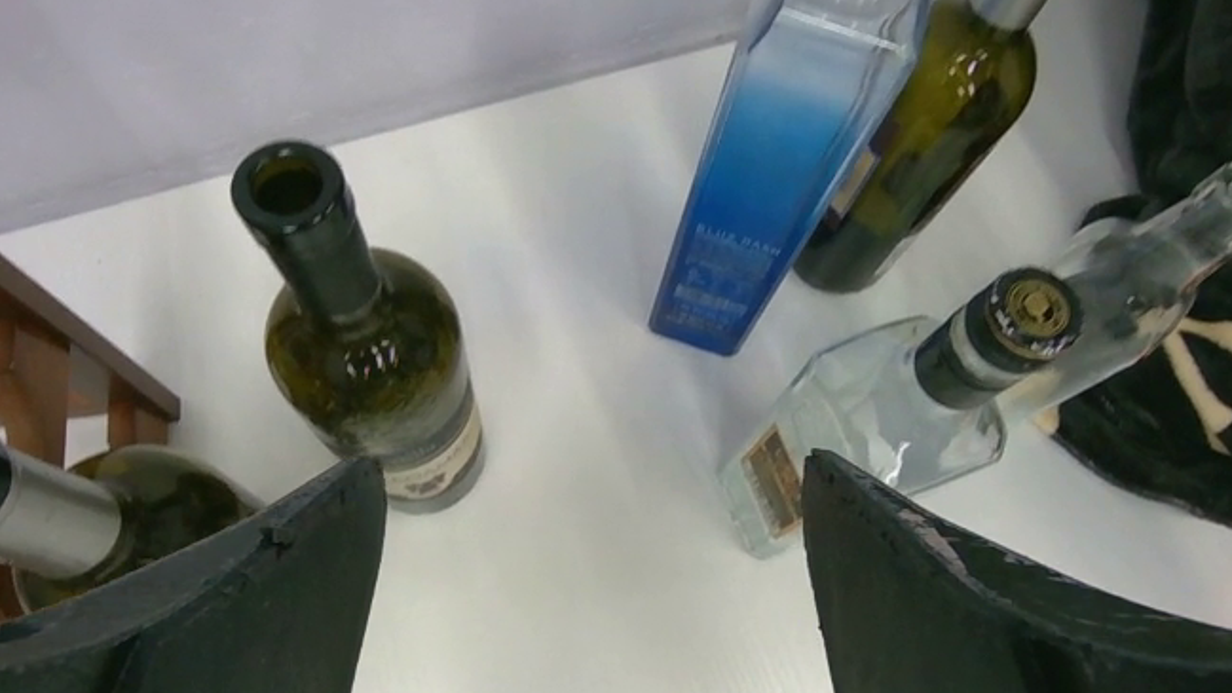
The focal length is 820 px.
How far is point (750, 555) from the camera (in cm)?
47.9
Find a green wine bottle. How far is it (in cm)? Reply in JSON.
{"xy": [82, 524], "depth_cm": 23.0}
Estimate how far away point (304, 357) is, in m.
0.289
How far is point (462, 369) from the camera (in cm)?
33.2
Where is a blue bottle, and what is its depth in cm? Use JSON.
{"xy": [826, 52], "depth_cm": 27.9}
